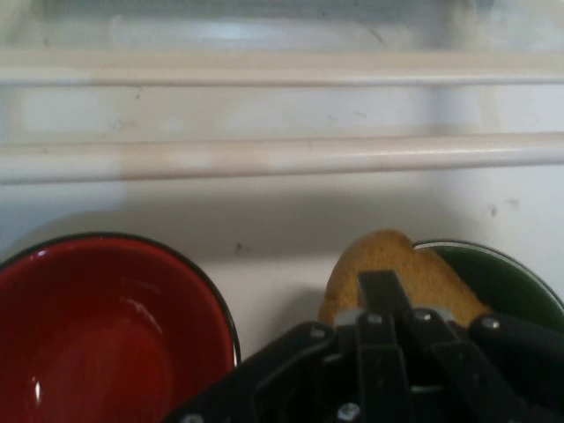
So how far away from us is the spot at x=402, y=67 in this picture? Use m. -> 0.277 m
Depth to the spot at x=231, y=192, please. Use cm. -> 43.0 cm
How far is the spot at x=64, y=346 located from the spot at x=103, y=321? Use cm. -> 2.9 cm
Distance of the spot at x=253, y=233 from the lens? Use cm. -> 42.3 cm
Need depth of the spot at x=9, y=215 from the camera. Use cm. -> 39.7 cm
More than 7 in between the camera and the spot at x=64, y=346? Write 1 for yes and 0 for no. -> 1
